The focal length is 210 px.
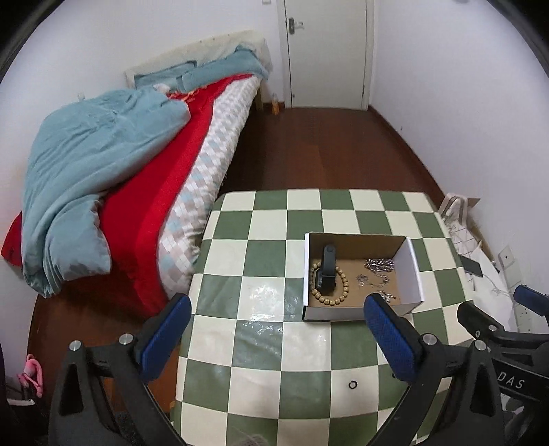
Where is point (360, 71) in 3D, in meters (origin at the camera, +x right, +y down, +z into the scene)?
(0.847, -1.623, 1.529)

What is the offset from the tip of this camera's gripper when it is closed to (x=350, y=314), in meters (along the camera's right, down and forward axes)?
(0.104, 0.079, 0.136)

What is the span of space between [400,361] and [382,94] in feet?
7.220

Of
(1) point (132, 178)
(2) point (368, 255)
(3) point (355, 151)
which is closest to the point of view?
(2) point (368, 255)

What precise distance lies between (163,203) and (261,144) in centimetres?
119.2

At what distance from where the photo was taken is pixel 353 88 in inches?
67.02

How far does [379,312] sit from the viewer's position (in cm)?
8.8

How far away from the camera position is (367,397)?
0.709ft

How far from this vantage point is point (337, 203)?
1.475ft

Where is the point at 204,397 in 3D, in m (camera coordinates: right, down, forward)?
(-0.107, 0.247, 0.231)

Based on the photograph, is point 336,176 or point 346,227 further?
point 336,176

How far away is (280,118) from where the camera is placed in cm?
175.3

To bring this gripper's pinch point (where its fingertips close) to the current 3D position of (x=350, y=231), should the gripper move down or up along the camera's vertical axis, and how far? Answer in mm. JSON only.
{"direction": "up", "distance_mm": 38}

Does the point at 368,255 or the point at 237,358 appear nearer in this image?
the point at 237,358

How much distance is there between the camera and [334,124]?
1.649 metres

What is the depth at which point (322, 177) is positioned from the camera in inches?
46.49

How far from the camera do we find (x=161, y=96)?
64.8cm

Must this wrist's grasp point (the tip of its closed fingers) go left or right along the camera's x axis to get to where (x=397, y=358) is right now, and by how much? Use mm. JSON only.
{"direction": "right", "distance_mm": 50}

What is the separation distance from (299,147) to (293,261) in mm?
1232

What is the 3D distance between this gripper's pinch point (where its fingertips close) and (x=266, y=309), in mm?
208

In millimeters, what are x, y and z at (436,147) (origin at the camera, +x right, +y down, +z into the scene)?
(993, -532, 942)

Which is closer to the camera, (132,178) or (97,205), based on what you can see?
(97,205)

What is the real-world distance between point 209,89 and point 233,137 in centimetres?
76.4

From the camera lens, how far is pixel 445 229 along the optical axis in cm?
38.3

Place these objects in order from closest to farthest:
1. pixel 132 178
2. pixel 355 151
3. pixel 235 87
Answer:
pixel 132 178 < pixel 235 87 < pixel 355 151

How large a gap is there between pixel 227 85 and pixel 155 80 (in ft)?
3.490

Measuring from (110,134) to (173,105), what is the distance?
0.272 meters
